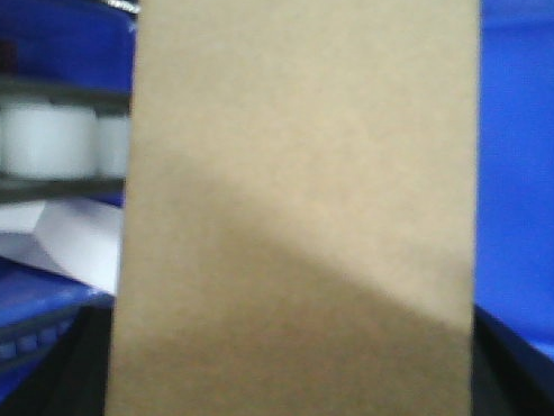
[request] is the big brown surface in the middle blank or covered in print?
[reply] the part in view is blank, with no print on it.
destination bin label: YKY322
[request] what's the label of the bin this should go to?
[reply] it should go to the bin labelled YKY322.
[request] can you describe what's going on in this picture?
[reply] a plain brown, cardboard-looking surface fills most of the view up close, with a shadow across its lower part. behind it there's a lot of bright blue, plus some white and grey things on the left. dark shapes poke in at both bottom corners, probably the gripper.
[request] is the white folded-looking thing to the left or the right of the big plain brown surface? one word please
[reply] left
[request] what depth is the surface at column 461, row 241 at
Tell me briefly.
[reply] 3.1 in or so.
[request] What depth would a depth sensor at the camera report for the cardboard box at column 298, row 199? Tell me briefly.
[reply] Close to 3.1 in.
